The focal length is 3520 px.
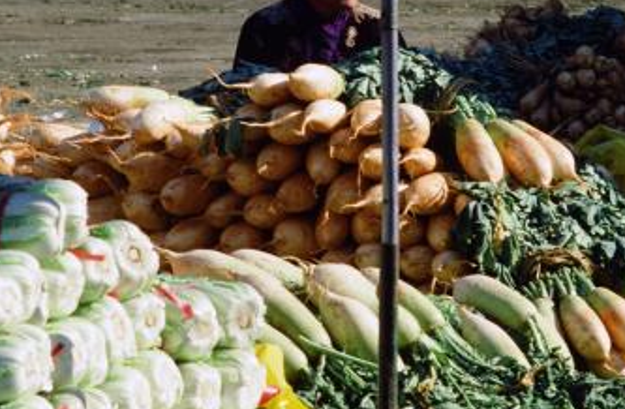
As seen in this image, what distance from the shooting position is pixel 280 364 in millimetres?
9735

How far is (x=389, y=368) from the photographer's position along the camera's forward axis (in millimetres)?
8501

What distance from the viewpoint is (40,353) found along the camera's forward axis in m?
7.91

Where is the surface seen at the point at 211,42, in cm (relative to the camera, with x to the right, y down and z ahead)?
(-67, -107, 2309)

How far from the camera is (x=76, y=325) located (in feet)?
27.2

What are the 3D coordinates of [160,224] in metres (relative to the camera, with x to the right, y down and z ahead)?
(-0.51, 0.07, 11.81)

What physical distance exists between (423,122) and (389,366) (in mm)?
3015

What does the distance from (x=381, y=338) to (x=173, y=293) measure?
29.5 inches

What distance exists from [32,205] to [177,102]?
3678 mm

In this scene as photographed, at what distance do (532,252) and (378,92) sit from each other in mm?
898

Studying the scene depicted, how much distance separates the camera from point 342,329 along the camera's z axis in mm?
10202

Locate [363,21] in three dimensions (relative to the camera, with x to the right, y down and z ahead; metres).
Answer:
(0.19, -0.68, 12.98)

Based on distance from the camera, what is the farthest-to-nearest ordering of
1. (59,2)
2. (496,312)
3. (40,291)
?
(59,2) → (496,312) → (40,291)

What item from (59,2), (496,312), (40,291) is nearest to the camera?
(40,291)

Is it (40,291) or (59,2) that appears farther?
(59,2)

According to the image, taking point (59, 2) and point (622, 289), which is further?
point (59, 2)

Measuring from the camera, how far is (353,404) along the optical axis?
10.0 metres

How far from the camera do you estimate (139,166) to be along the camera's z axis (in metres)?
11.8

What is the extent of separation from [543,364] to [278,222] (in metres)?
1.33

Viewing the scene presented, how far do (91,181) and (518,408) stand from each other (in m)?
2.56

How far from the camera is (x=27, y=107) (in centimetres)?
1826

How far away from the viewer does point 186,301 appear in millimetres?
9061
